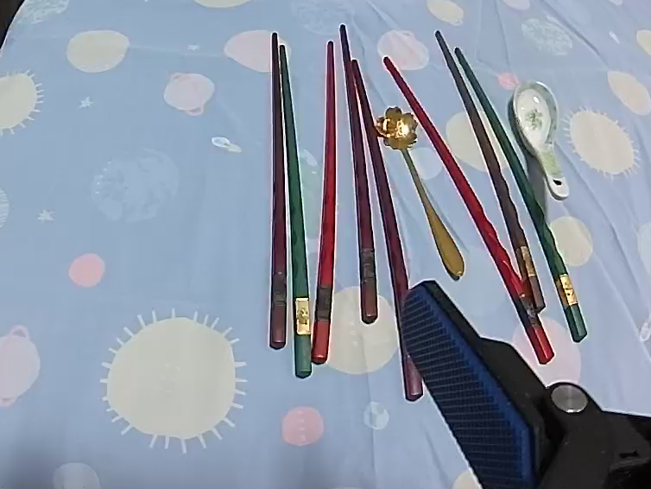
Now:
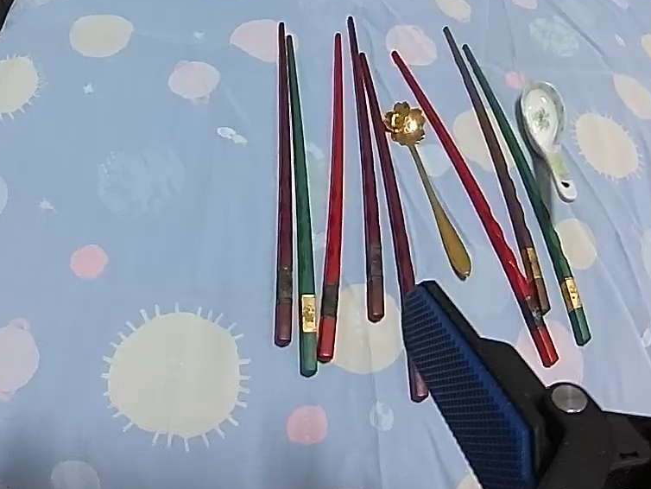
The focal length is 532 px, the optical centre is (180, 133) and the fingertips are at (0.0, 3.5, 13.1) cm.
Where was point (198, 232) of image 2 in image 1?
[195, 239]
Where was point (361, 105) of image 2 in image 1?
[353, 112]
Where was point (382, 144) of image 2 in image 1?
[375, 149]
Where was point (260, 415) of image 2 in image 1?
[256, 416]
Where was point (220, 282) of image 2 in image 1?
[215, 287]
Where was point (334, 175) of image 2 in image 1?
[327, 181]
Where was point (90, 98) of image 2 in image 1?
[87, 111]
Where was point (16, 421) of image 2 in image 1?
[18, 426]
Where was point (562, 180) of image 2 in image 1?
[554, 179]
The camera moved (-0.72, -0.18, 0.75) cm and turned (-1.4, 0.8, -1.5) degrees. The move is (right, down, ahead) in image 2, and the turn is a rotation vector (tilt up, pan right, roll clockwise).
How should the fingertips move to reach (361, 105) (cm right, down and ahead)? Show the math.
Same point in image 1: (353, 112)
Lens distortion: small
Corrected for the turn = (353, 112) rotated by (1.4, -0.8, 1.5) degrees = (346, 104)
Shift in x = 346 - 361 = -15 px
Pixels from centre = 346 - 180 = 166 px
Depth = (focal length * move right - pixels from centre * move ahead) / shift = (532 * (-0.72) - 166 * 0.75) / (-15) = (-383.04 - 124.5) / (-15) = -507.54 / (-15) = 33.8 cm
Right of the camera: about 11.9 cm
Down from the camera: about -1.9 cm
Offset = (right, down, depth) - fingertips = (11.9, -1.9, 33.8) - (0.0, 3.5, 13.1) = (11.9, -5.4, 20.7) cm
Would the fingertips close on that exact spot? no
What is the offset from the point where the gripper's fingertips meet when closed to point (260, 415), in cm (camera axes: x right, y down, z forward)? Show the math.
Same point in image 1: (256, 416)
Lens distortion: large, but it has little effect on this depth
Corrected for the turn = (256, 416) rotated by (1.4, -0.8, 1.5) degrees = (240, 401)
Shift in x = 240 - 260 = -20 px
Pixels from centre = 240 - 180 = 60 px
Depth = (focal length * move right - pixels from centre * move ahead) / shift = (532 * (-0.72) - 60 * 0.75) / (-20) = (-383.04 - 45) / (-20) = -428.04 / (-20) = 21.4 cm
Right of the camera: about 3.6 cm
Down from the camera: about 12.7 cm
Offset = (right, down, depth) - fingertips = (3.6, 12.7, 21.4) - (0.0, 3.5, 13.1) = (3.6, 9.2, 8.3) cm
Would the fingertips close on that exact spot? no
